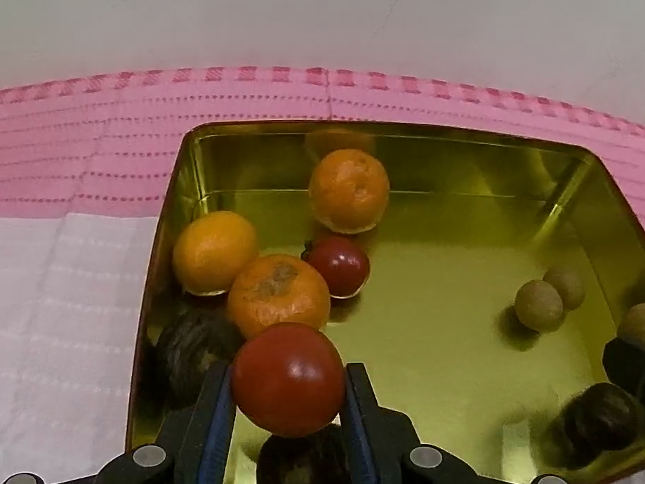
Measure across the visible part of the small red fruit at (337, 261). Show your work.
Physical size ≈ 2.8 cm
Edges: (320, 238), (359, 289)
Size in pixels = √((359 − 320)² + (289 − 238)²) = 64 px
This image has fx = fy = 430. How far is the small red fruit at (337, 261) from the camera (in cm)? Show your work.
Depth = focal length × physical size ÷ size in pixels = 430 × 2.8 ÷ 64 = 18.8 cm
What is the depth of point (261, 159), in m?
0.219
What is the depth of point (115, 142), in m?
0.270
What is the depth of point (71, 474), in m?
0.148
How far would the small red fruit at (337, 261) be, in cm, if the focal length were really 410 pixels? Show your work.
Depth = focal length × physical size ÷ size in pixels = 410 × 2.8 ÷ 64 = 17.9 cm
